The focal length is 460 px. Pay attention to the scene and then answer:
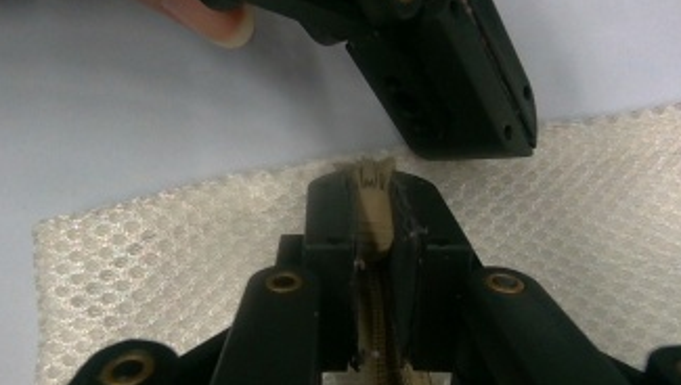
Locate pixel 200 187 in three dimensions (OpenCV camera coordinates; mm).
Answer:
(-36, -1, 114)

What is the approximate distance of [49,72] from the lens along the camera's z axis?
0.428 ft

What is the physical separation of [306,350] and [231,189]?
6.7 cm

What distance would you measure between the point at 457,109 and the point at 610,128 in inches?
2.56

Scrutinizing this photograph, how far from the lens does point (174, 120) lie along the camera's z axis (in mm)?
126

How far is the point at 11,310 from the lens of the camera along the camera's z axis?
0.11m

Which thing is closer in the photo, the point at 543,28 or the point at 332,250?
the point at 332,250

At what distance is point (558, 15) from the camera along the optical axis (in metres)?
0.14

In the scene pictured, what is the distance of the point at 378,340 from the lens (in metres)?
0.09

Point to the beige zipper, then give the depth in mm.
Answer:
(374,216), 92 mm

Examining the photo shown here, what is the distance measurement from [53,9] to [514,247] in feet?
0.50

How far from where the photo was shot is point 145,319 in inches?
4.10

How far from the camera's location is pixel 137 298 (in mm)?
105

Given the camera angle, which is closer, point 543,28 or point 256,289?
point 256,289

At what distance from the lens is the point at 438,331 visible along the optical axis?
0.238ft

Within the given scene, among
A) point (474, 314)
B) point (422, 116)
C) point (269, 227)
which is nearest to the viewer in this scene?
point (474, 314)

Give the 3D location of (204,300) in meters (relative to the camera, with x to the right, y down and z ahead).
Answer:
(-0.032, 0.025, 0.106)

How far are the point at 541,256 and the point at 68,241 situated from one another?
0.383ft
